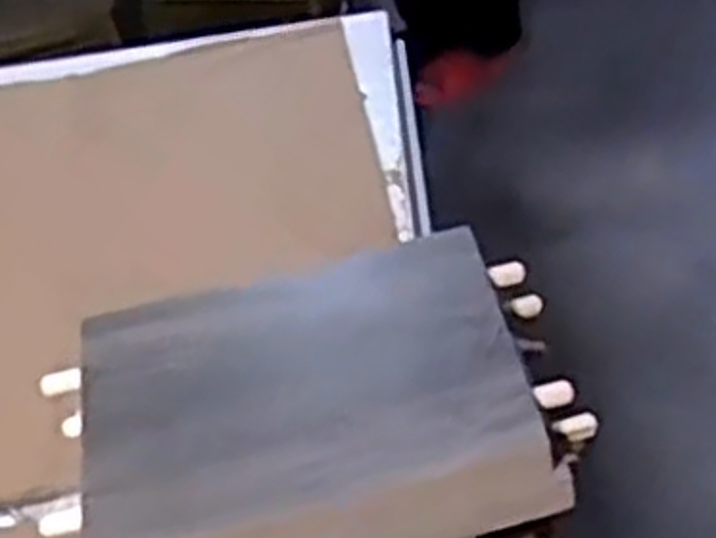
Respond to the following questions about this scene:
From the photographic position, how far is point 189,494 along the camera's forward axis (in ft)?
1.448

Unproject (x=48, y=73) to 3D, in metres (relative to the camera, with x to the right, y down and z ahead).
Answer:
(-0.252, -0.162, 1.097)

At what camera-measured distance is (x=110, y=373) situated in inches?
19.06

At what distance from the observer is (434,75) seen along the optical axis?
266.4 centimetres

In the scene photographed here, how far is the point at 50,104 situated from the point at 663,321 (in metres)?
1.308

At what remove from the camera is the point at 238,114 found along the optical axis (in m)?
1.053

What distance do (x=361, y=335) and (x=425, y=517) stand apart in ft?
0.240

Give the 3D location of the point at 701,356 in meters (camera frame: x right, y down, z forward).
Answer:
(0.548, 0.140, 2.036)

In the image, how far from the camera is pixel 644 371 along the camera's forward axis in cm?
204.7

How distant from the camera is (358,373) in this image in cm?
46.1

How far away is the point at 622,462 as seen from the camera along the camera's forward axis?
1922 millimetres

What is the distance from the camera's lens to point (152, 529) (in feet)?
1.424

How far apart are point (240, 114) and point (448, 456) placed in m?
0.656

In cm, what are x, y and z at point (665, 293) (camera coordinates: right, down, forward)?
(51.9, 4.1, 215.5)

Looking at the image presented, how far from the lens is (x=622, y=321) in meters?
2.108
